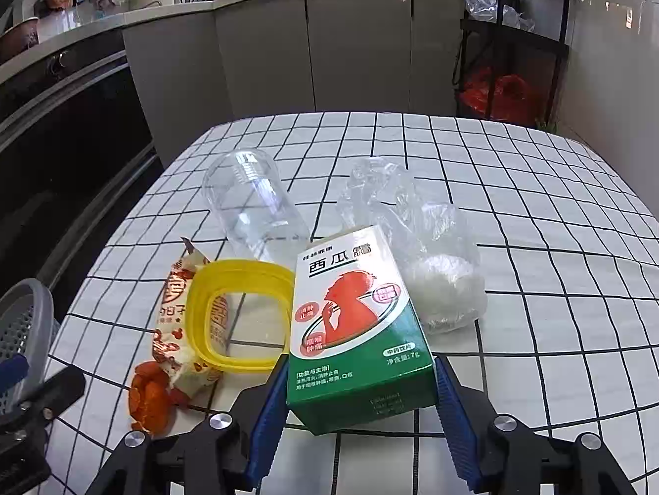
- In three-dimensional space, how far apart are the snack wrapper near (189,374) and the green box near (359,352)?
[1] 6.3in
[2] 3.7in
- [2]
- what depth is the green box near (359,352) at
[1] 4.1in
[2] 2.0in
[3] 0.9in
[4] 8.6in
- [1]
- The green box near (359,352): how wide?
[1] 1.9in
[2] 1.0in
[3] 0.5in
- [1]
